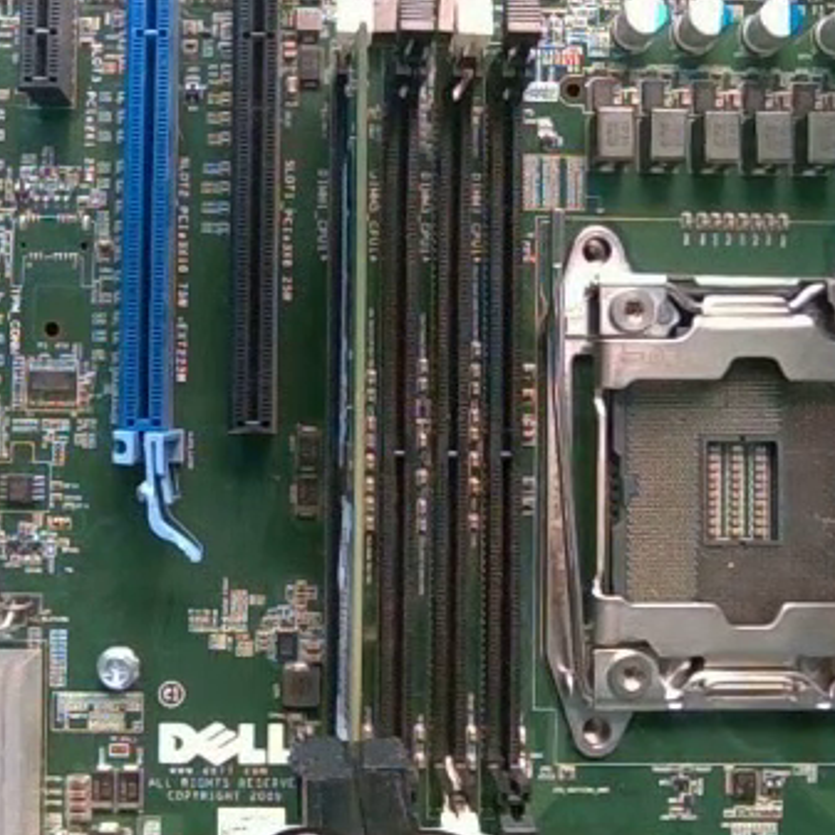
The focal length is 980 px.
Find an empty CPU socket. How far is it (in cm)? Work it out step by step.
Location: (747, 486)
Edges: (742, 278), (742, 709)
Apparent size = 709 - 278 = 431 px
Physical size ~ 8.4 cm
Distance = focal length * physical size / apparent size = 980 * 8.4 / 431 = 19.1 cm
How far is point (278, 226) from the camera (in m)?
0.192
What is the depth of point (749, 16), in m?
0.196
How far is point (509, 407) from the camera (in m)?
0.191
